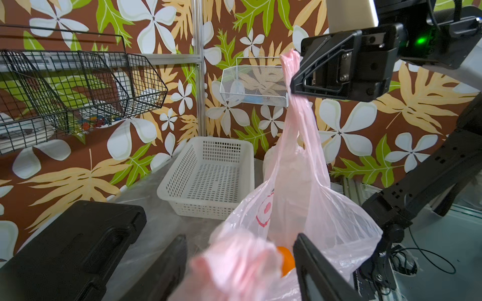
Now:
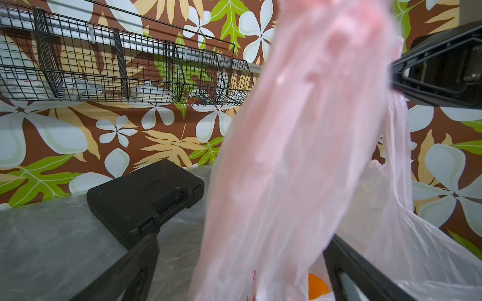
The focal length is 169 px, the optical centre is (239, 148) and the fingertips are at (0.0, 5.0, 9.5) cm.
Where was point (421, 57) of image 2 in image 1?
[313, 68]
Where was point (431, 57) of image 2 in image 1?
[319, 67]
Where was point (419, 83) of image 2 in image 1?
[314, 88]
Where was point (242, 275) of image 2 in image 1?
out of view
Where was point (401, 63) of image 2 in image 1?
[301, 75]
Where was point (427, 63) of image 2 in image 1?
[316, 70]
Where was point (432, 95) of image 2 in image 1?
[324, 95]
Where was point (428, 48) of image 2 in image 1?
[316, 59]
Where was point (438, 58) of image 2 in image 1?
[323, 65]
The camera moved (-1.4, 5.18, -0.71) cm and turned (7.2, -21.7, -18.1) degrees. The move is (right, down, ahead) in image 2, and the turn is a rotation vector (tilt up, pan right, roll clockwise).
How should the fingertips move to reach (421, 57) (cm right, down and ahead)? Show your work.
Match in image 1: (313, 68)
Lens distortion: small
With the camera's turn undone = (313, 68) rotated by (-7.2, 21.7, 18.1) degrees = (429, 117)
Parallax in y = 117 - 57 = 60 px
Pixels from centre = 117 - 148 = -31 px
Depth = (focal length · move down - pixels from centre · move ahead) / parallax = (169 · 5.18 - (-31) · (-0.71)) / 60 = (875.42 - 22.01) / 60 = 853.41 / 60 = 14.2 cm
Right of the camera ≈ 15.3 cm
Down from the camera ≈ -7.2 cm
From the fingertips = (right, down, depth) - fingertips = (15.3, -7.2, 14.2) - (0.0, 5.0, 9.5) = (15.3, -12.2, 4.7) cm
If I closed now, would that point be between the fingertips? no
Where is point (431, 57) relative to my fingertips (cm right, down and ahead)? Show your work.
Match in image 1: (319, 67)
Lens distortion: small
With the camera's turn undone = (319, 67) rotated by (-7.2, 21.7, 18.1) degrees = (440, 117)
Parallax in y = 117 - 57 = 60 px
Pixels from centre = 117 - 148 = -31 px
Depth = (focal length · move down - pixels from centre · move ahead) / parallax = (169 · 5.18 - (-31) · (-0.71)) / 60 = (875.42 - 22.01) / 60 = 853.41 / 60 = 14.2 cm
Right of the camera ≈ 16.1 cm
Down from the camera ≈ -7.2 cm
From the fingertips = (right, down, depth) - fingertips = (16.1, -7.2, 14.2) - (0.0, 5.0, 9.5) = (16.1, -12.2, 4.7) cm
If I closed now, would that point be between the fingertips? no
